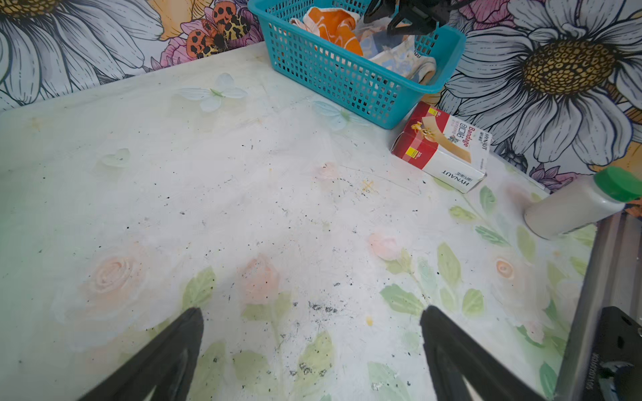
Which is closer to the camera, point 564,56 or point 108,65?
point 564,56

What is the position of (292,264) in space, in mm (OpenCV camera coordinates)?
(-24, 79, 265)

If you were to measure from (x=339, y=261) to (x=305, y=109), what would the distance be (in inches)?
10.66

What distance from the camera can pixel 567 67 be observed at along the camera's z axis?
0.363 m

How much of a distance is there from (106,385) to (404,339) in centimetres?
25.5

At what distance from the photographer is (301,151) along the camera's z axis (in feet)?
1.192

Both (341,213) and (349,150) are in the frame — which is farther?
(349,150)

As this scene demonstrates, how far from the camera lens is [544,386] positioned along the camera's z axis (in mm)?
234

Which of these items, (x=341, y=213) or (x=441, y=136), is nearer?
(x=341, y=213)

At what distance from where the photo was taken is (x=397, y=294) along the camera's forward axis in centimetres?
26.3

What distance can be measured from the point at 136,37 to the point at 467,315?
0.650m

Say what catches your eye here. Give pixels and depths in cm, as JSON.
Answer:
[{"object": "green-capped bottle", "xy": [577, 204], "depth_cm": 28.6}]

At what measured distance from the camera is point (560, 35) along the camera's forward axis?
0.354 metres

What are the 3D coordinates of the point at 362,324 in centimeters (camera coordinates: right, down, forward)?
(5.3, 13.2, 24.1)

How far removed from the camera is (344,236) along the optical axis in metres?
0.293

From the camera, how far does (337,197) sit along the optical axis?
0.325 metres

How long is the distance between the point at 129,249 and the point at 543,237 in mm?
553

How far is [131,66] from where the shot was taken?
0.426m
